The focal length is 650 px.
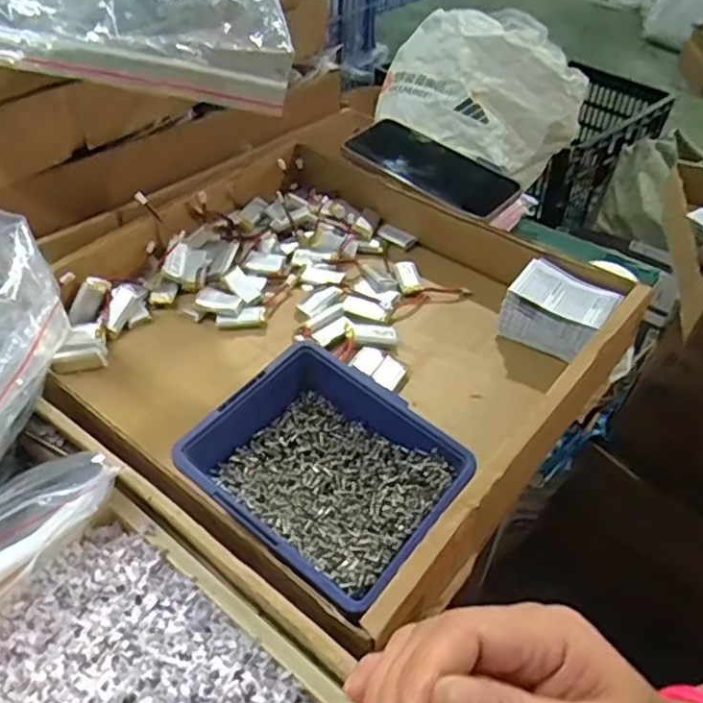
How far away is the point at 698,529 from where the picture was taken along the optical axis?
0.878 metres

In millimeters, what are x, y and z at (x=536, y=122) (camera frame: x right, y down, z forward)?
(361, -449, 1272)

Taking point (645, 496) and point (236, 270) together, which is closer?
point (236, 270)

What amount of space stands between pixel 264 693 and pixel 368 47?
182.8 cm

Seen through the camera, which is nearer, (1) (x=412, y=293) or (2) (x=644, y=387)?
(1) (x=412, y=293)

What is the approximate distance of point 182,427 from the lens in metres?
0.457

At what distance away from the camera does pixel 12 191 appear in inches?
19.65

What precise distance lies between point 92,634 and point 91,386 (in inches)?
7.73

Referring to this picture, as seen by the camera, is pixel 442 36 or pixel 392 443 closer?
pixel 392 443

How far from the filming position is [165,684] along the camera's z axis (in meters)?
0.316

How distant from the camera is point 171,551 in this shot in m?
0.363

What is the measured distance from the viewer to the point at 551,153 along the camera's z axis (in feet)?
4.462

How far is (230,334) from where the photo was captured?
0.523m

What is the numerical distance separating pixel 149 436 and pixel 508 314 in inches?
11.32

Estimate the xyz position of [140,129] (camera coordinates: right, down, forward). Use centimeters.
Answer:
(-18.8, -19.8, 57.1)

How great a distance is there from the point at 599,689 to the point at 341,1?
1.798m

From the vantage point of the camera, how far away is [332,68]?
2.179 feet

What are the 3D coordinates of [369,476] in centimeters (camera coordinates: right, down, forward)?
(1.1, 7.8, 39.9)

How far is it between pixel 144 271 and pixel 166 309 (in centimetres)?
5.0

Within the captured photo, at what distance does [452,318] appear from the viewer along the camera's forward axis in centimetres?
54.5

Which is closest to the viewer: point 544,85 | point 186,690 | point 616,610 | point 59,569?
point 186,690

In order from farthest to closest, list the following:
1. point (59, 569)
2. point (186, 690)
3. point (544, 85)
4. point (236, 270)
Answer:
point (544, 85)
point (236, 270)
point (59, 569)
point (186, 690)

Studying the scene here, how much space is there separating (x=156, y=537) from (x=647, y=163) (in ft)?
4.794
